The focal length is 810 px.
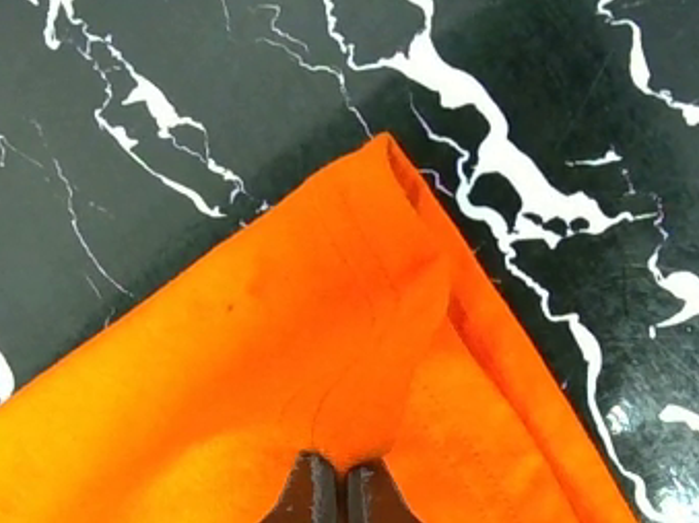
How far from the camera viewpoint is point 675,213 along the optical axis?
183 mm

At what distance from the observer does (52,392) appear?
20.5cm

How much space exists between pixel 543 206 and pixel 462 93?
0.106ft

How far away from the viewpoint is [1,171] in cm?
22.6

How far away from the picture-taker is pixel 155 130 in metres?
0.214

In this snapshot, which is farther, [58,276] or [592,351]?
[58,276]

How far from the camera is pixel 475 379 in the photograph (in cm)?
18.5

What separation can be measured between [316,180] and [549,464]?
8.6cm

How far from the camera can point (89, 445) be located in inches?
8.03

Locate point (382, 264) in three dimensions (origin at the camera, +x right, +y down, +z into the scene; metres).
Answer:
(0.008, 0.001, 0.189)

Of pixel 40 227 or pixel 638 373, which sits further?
pixel 40 227

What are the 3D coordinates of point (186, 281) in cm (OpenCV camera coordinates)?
(-4.0, 0.5, 19.7)

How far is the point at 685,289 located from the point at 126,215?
0.141m

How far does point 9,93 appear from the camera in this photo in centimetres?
22.4

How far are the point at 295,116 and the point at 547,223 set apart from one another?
0.066 metres

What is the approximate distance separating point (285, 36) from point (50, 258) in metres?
0.088

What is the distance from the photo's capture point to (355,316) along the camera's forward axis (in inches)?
7.50

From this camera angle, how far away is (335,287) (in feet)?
0.627

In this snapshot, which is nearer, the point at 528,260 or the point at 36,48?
the point at 528,260

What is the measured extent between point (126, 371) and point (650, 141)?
0.135m

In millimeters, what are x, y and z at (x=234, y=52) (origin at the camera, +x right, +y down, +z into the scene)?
(-29, -51, 207)
